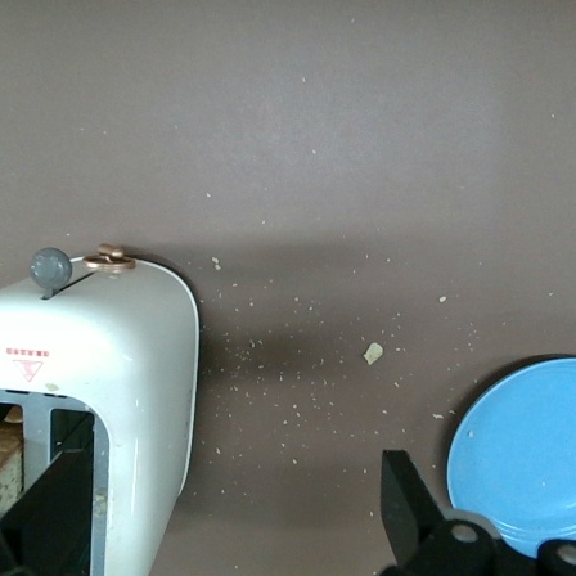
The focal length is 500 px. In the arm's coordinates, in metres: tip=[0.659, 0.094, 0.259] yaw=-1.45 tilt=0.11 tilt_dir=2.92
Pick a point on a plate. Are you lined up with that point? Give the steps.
Plate: at (562, 454)
Going straight down, the gripper lands at: (267, 285)
Gap right in the image: about 0.262 m
Gap up in the image: about -0.158 m
Image right, in the arm's axes = (cos(yaw), sin(yaw)) = (cos(-1.45), sin(-1.45)) = (0.121, -0.993)
Image up, in the arm's axes = (-sin(yaw), cos(yaw)) = (0.993, 0.121)
Move = gap right * image right + gap up * image up = 0.262 * (0.121, -0.993) + (-0.158) * (0.993, 0.121) = (-0.125, -0.279) m
Goal = tip + move = (0.659, 0.094) + (-0.125, -0.279) = (0.534, -0.185) m
Distance to move = sqrt((-0.125)^2 + (-0.279)^2) = 0.306 m
Lined up (within 0.02 m)? 0.306 >= 0.02, so no
